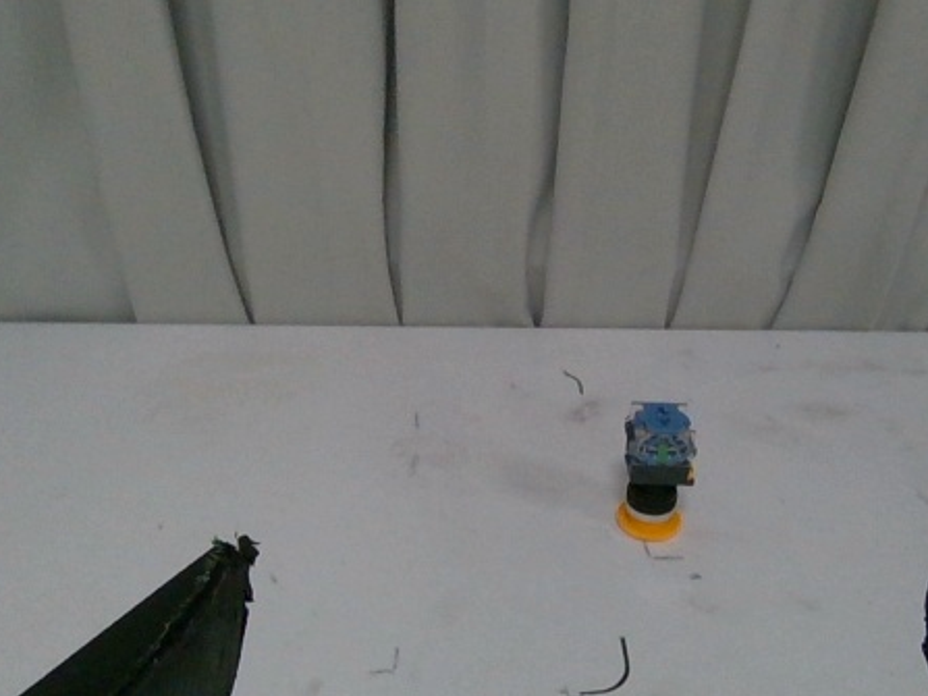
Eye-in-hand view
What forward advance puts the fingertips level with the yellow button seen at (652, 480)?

29.6 centimeters

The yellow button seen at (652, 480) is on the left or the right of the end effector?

Right

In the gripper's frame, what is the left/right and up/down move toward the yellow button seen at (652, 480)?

Right by 7.5 centimeters / down by 21.4 centimeters

